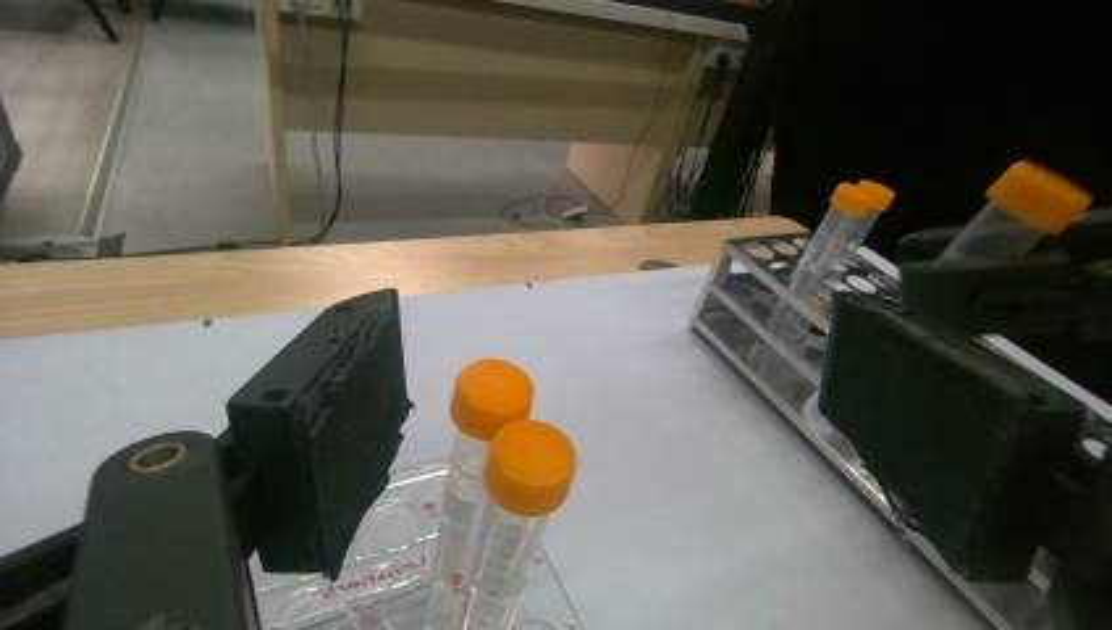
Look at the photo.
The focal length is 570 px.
To grasp the orange cap at (531, 463), the gripper must open about 20 millimeters.
From the viewpoint of this photo, the orange cap at (531, 463) is 130 millimeters away.
